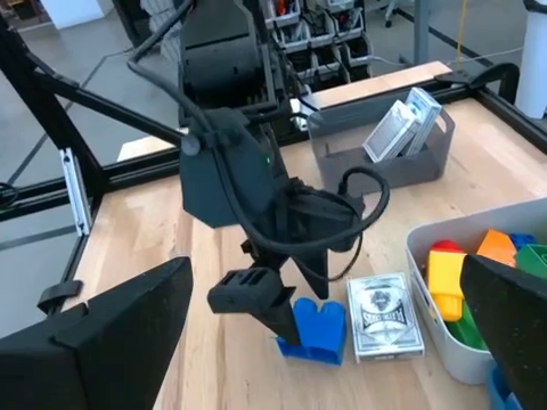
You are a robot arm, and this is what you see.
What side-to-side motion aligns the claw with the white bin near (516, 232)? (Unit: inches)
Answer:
9.0 in right.
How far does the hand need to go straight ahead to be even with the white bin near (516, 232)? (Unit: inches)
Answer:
Approx. 10.2 in.
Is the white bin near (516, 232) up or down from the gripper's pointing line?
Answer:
Down.
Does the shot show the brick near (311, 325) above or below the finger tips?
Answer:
Below.
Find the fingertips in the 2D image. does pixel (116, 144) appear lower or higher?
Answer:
Higher.
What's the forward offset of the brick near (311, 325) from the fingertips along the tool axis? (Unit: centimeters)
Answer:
Approx. 21.4 cm.
